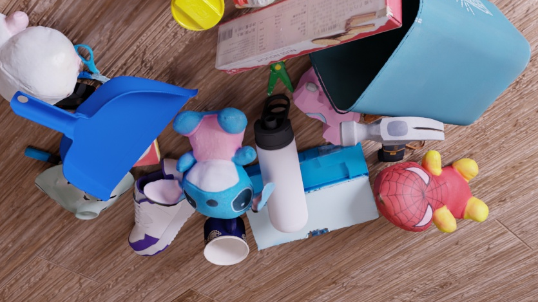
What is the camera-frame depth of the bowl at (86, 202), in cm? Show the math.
Opposite edges: (35, 178), (130, 188)
Real size across the line of sight: about 16.8 cm
Size in pixels = sqrt((130 - 35)^2 + (188 - 178)^2) = 96 px
Focal length: about 590 px
Depth = focal length * real size / size in pixels = 590 * 16.8 / 96 = 103.2 cm
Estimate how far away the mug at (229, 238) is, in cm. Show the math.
Opposite edges: (226, 219), (226, 265)
Real size across the line of sight: about 9.0 cm
Size in pixels = 265 - 219 = 46 px
Depth = focal length * real size / size in pixels = 590 * 9.0 / 46 = 115.4 cm
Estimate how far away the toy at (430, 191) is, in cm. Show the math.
Opposite edges: (376, 205), (487, 205)
Real size across the line of sight: about 20.0 cm
Size in pixels = 487 - 376 = 111 px
Depth = focal length * real size / size in pixels = 590 * 20.0 / 111 = 106.3 cm
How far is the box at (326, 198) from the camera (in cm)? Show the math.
Opposite edges: (247, 215), (370, 182)
Real size across the line of sight: about 23.9 cm
Size in pixels = sqrt((370 - 247)^2 + (215 - 182)^2) = 127 px
Depth = focal length * real size / size in pixels = 590 * 23.9 / 127 = 111.0 cm
